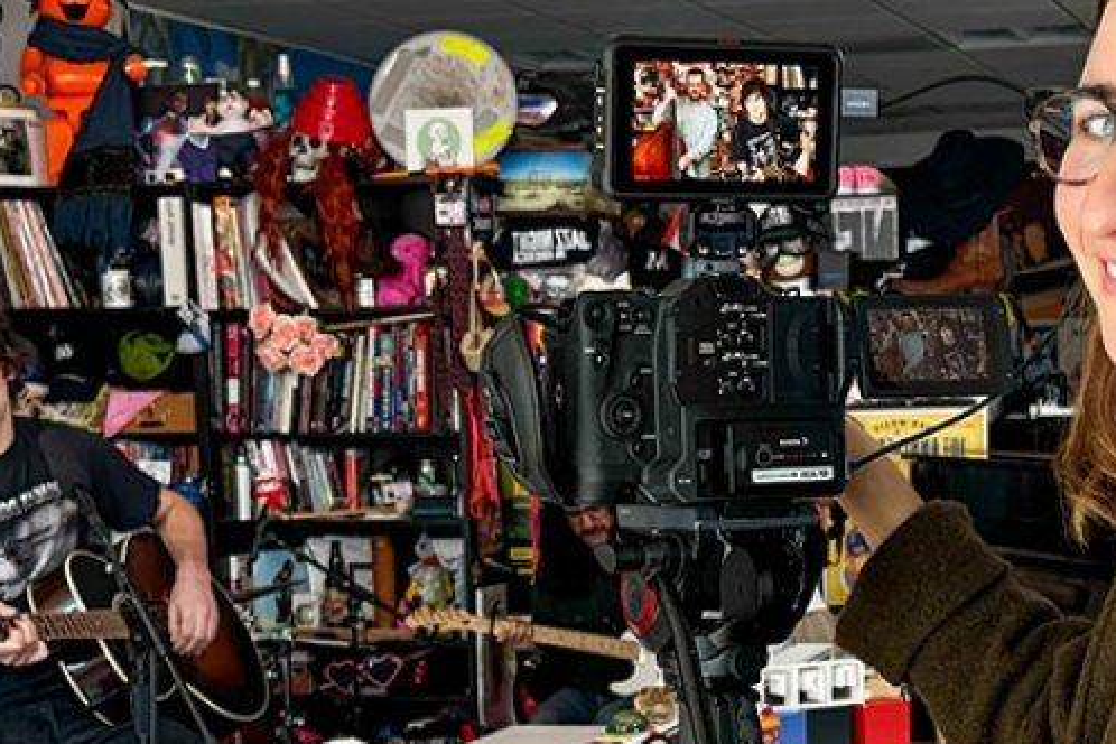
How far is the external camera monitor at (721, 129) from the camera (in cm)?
169.5
